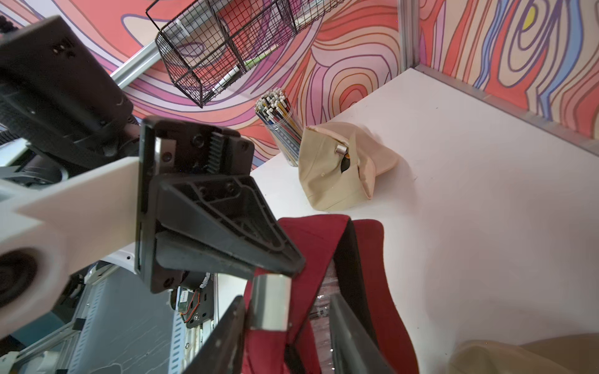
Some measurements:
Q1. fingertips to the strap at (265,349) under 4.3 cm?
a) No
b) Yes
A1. b) Yes

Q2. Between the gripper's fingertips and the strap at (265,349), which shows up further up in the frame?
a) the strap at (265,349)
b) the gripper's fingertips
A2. b) the gripper's fingertips

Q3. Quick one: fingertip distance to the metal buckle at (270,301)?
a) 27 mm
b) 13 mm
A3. b) 13 mm

